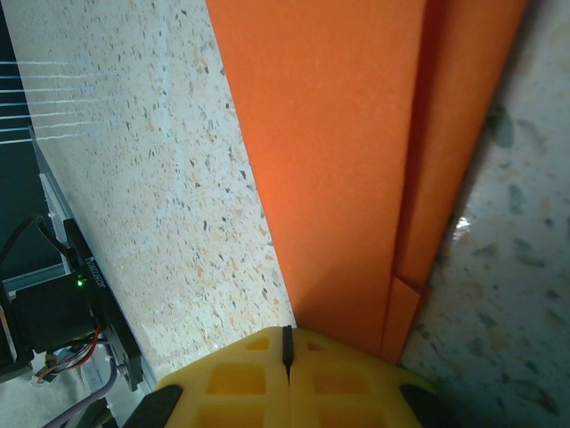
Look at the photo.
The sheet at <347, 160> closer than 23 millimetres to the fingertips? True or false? False
